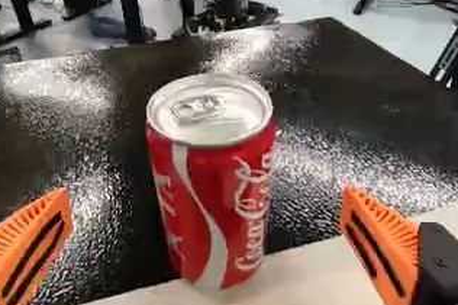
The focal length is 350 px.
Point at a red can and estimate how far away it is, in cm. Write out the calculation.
Position in the image: (209, 121)
Endpoints: (155, 181), (268, 181)
Apparent span = 268 - 155 = 113 px
Real span: about 5.0 cm
Distance = focal length * real span / apparent span = 350 * 5.0 / 113 = 15.5 cm
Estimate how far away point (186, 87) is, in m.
0.162
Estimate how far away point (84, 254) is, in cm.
20.6
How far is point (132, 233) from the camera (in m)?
0.218
